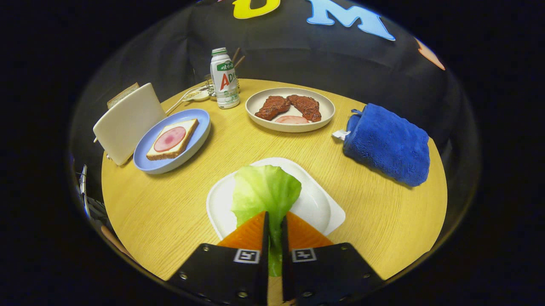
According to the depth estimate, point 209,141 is 27.8 centimetres from the camera.
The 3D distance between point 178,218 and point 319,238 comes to 21.4 centimetres.
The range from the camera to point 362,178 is 21.0 centimetres.
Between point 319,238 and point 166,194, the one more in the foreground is point 319,238.
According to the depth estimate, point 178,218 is 15.6 centimetres from the camera.
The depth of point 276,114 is 33.8 centimetres.
